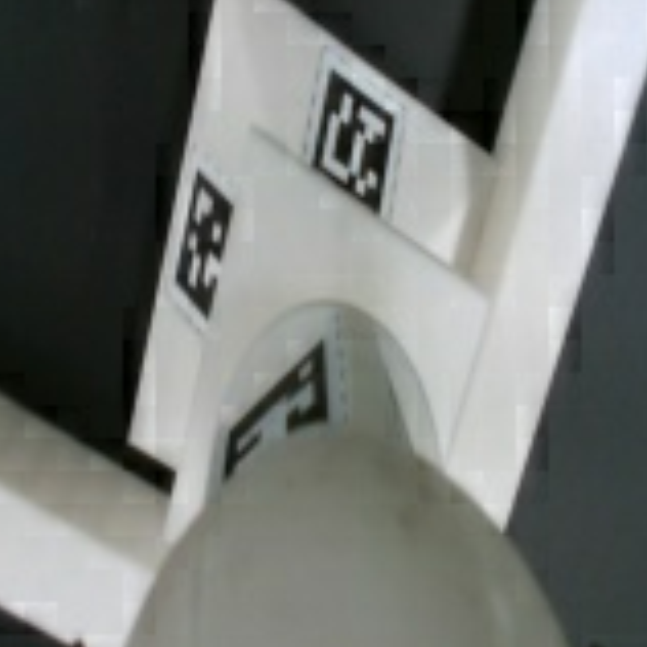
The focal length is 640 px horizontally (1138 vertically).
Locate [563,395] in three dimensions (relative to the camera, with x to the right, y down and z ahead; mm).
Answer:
(78, 13, 215)

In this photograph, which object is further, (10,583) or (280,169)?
(10,583)

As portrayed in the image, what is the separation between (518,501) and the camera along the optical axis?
22.0 centimetres

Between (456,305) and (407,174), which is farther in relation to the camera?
(407,174)

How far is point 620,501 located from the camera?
22.3 centimetres

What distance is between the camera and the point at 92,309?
197 millimetres

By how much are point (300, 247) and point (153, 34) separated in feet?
0.249

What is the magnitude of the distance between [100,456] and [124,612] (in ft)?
0.104

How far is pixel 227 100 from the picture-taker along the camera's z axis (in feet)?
0.599

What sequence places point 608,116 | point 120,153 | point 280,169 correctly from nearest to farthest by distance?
point 280,169
point 608,116
point 120,153

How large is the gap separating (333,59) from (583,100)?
0.215 feet

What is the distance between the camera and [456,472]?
18.4cm

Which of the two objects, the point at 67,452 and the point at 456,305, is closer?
the point at 456,305

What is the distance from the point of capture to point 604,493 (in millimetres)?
222

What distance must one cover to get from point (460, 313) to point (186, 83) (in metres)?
0.092

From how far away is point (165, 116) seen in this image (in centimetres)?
19.0

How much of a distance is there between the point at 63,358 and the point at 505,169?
0.450 feet

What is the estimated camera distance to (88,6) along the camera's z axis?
184mm

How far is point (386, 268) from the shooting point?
0.140 meters

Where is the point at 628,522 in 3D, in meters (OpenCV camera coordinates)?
(0.103, 0.038, 0.224)

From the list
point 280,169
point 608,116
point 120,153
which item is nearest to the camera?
point 280,169

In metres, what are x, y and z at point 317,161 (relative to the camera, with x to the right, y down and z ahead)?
(-0.002, -0.025, 0.177)
